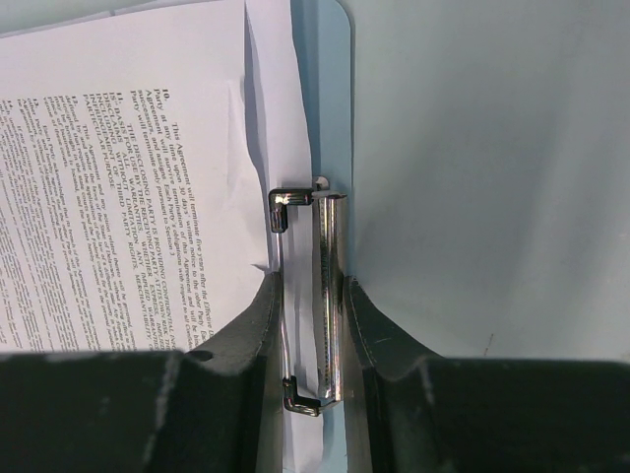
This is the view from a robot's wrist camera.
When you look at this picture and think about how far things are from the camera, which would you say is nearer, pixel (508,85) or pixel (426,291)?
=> pixel (508,85)
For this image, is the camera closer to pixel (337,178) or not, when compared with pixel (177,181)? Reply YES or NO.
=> YES
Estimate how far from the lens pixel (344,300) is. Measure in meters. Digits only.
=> 0.119
